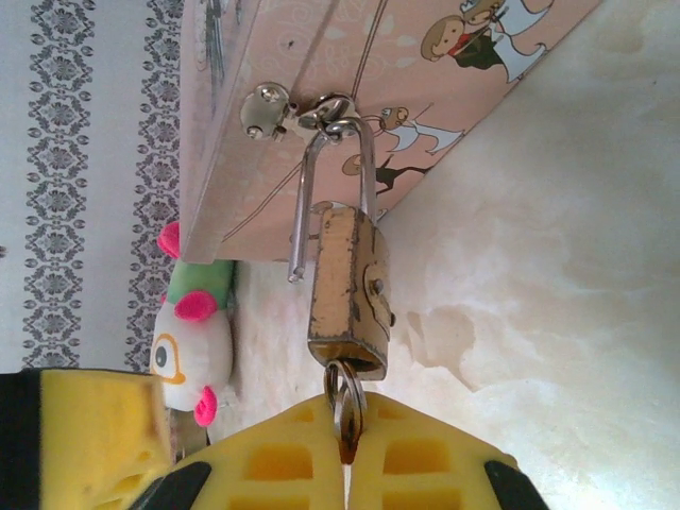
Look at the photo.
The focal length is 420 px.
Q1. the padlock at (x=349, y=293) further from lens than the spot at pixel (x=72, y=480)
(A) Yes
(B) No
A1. B

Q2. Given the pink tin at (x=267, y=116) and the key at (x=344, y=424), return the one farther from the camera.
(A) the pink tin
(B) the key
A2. A

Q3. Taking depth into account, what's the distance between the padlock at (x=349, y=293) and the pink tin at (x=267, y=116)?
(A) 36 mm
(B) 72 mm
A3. B

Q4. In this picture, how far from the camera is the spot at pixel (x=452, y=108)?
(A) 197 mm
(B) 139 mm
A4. B

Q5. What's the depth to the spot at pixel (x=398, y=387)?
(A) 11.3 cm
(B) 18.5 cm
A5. B

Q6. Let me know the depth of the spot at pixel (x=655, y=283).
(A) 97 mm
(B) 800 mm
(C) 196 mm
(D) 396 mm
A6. A

